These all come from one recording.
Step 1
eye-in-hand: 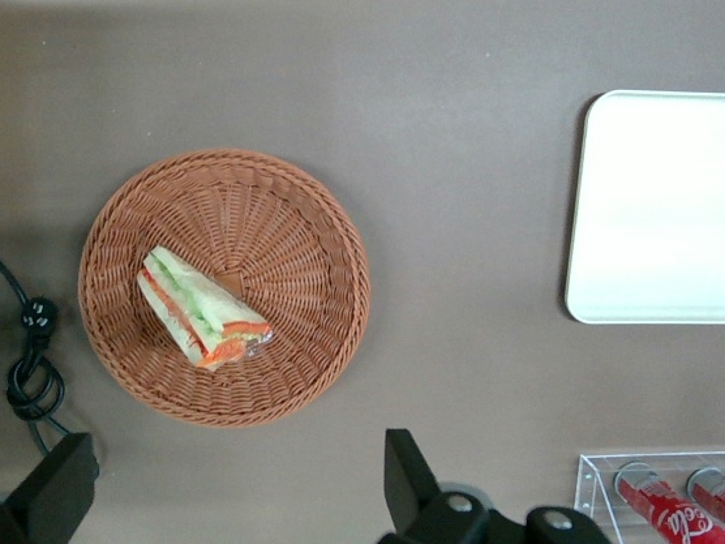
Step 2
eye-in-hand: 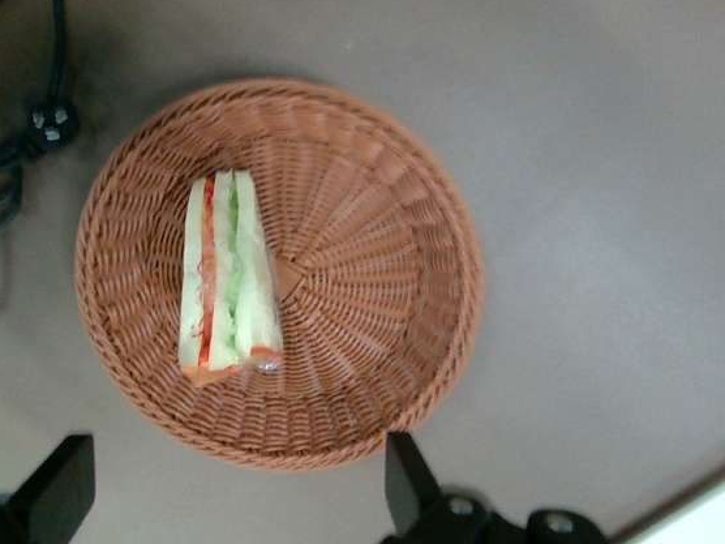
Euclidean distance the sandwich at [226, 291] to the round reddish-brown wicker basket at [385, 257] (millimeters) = 132
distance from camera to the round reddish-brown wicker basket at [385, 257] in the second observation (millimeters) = 388
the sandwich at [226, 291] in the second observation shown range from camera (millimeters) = 318
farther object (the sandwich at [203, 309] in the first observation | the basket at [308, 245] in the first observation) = basket
